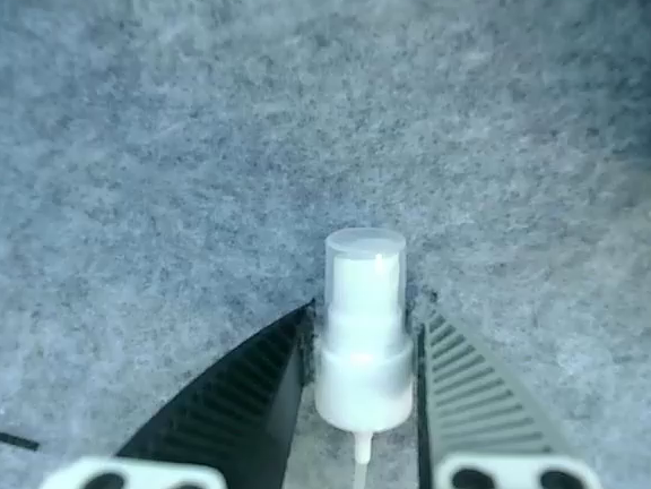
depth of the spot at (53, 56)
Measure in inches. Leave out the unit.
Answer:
4.2
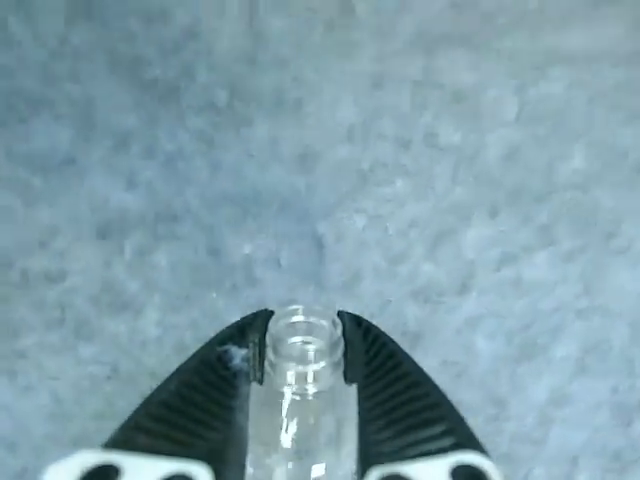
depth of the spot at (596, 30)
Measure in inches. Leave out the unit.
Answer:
4.8
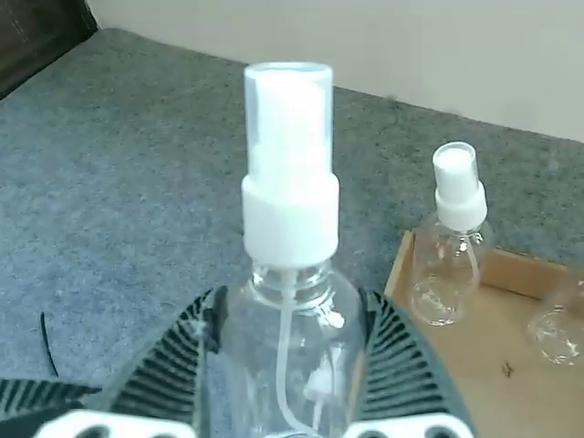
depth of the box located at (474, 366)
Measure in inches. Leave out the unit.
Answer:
10.4
